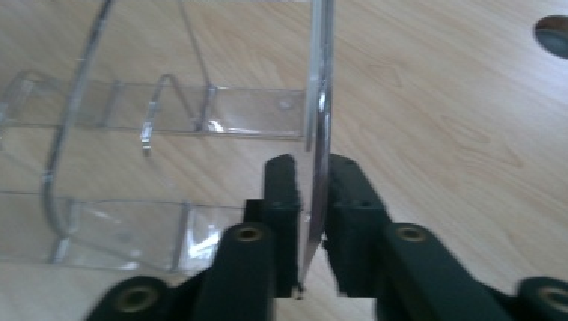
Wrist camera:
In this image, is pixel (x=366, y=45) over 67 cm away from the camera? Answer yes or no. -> no
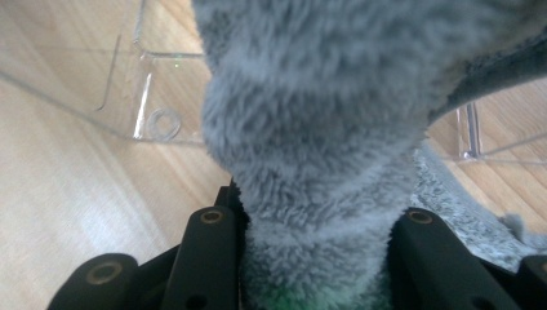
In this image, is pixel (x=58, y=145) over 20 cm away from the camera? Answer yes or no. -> no
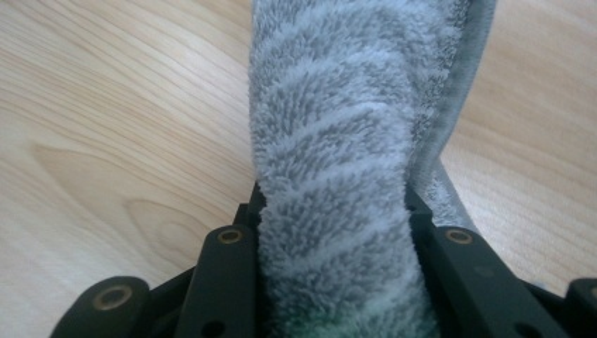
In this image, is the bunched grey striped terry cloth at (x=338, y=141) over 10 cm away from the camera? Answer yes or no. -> no
